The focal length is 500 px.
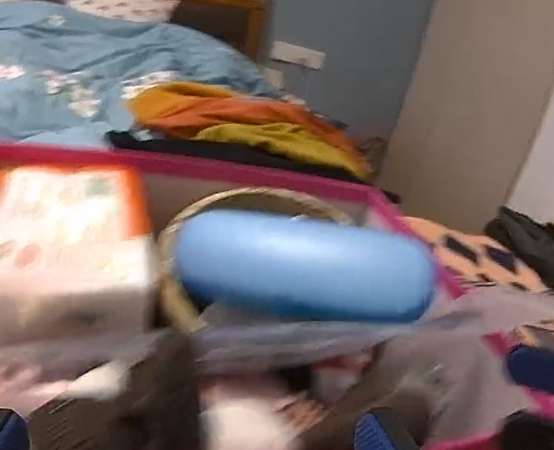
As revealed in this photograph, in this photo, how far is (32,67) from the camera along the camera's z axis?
1172 mm

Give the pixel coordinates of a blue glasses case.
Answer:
(300, 267)

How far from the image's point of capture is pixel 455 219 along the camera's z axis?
211.9cm

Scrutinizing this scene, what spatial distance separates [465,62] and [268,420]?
2300 mm

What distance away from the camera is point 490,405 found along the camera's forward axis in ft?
0.818

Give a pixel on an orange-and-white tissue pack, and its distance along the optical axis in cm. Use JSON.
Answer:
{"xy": [57, 247], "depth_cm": 21.9}

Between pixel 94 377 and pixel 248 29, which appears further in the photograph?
pixel 248 29

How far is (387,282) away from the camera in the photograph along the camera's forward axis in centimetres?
25.2

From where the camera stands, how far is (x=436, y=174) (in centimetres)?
226.4

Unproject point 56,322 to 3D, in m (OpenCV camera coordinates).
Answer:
(-0.097, 0.042, 0.203)

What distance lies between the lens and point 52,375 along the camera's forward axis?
0.173 meters

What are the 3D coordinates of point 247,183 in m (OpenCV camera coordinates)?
(-0.021, -0.029, 0.354)

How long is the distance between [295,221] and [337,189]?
109mm

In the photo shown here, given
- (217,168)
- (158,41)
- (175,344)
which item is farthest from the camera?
(158,41)

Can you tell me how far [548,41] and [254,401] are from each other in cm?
201.5

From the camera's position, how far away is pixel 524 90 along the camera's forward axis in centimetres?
179.0

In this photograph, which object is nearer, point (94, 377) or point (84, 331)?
point (94, 377)

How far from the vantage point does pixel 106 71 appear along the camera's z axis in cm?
138.2

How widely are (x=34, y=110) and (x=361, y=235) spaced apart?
91.4 cm
